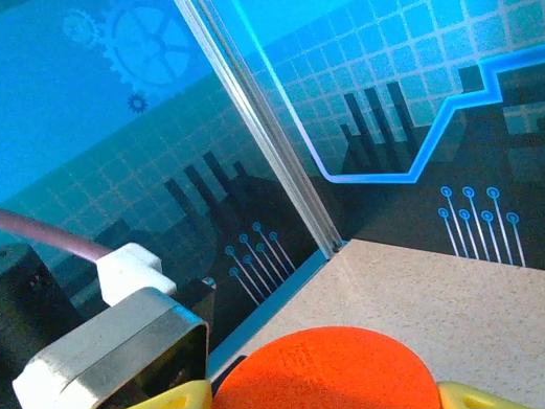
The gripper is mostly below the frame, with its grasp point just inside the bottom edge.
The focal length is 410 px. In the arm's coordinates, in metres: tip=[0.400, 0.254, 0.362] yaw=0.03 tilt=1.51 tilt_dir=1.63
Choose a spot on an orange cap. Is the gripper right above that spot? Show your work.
Orange cap: at (324, 398)
Spot straight below the gripper: (326, 407)
Offset right in the image ≈ 0.004 m
Offset up in the image ≈ -0.005 m, after correcting for the viewing angle (in raw pixels, the point is above the landing spot)
Image right, in the arm's axes = (cos(yaw), sin(yaw)) = (cos(0.03), sin(0.03)) = (1.000, 0.030)
Image up, in the arm's axes = (-sin(yaw), cos(yaw)) = (-0.030, 1.000)
Move = offset right * image right + offset up * image up = 0.004 * (1.000, 0.030) + (-0.005) * (-0.030, 1.000) = (0.004, -0.005) m
Goal = tip + move = (0.400, 0.254) + (0.004, -0.005) = (0.404, 0.249) m
Distance to move = sqrt(0.004^2 + (-0.005)^2) = 0.006 m
Lined up (within 0.02 m)? 0.006 < 0.02, so yes
